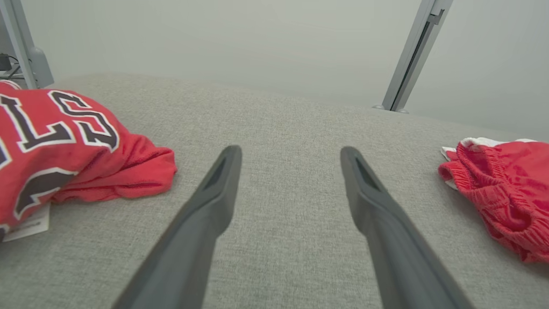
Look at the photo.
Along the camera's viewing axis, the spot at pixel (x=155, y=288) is 60 mm out.
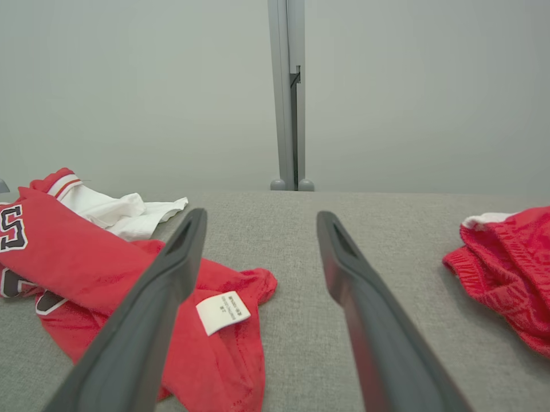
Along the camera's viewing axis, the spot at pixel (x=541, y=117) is 541 mm out.
